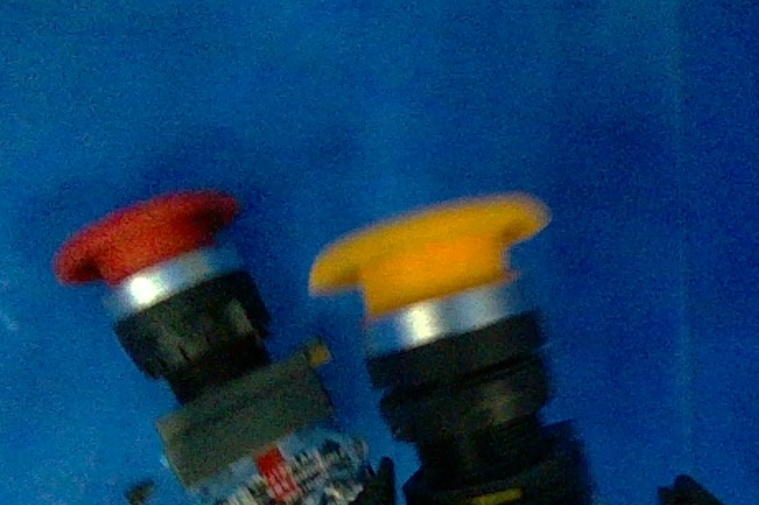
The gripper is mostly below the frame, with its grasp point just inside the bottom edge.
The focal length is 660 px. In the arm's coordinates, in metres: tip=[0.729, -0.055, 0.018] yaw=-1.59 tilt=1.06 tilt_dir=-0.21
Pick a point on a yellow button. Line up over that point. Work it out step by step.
Yellow button: pixel (448, 410)
Spot straight below the gripper: (524, 497)
Offset right in the picture: about -0.014 m
Offset up in the picture: about 0.010 m
Picture right, in the arm's axes = (cos(yaw), sin(yaw)) = (cos(-1.59), sin(-1.59)) = (-0.019, -1.000)
Picture up, in the arm's axes = (-sin(yaw), cos(yaw)) = (1.000, -0.019)
Move = offset right * picture right + offset up * picture up = -0.014 * (-0.019, -1.000) + 0.010 * (1.000, -0.019) = (0.010, 0.014) m
New position = tip + move = (0.729, -0.055) + (0.010, 0.014) = (0.739, -0.041) m
Length of the move = sqrt(0.010^2 + 0.014^2) = 0.017 m
Lined up before the move (within 0.02 m)? 0.017 < 0.02, so yes
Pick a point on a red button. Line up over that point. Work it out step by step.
Red button: pixel (195, 361)
Spot straight below the gripper: (524, 497)
Offset right in the picture: about -0.054 m
Offset up in the picture: about 0.027 m
Picture right, in the arm's axes = (cos(yaw), sin(yaw)) = (cos(-1.59), sin(-1.59)) = (-0.019, -1.000)
Picture up, in the arm's axes = (-sin(yaw), cos(yaw)) = (1.000, -0.019)
Move = offset right * picture right + offset up * picture up = -0.054 * (-0.019, -1.000) + 0.027 * (1.000, -0.019) = (0.028, 0.053) m
New position = tip + move = (0.729, -0.055) + (0.028, 0.053) = (0.757, -0.002) m
Length of the move = sqrt(0.028^2 + 0.053^2) = 0.060 m
Lined up before the move (within 0.02 m)? 0.060 >= 0.02, so no
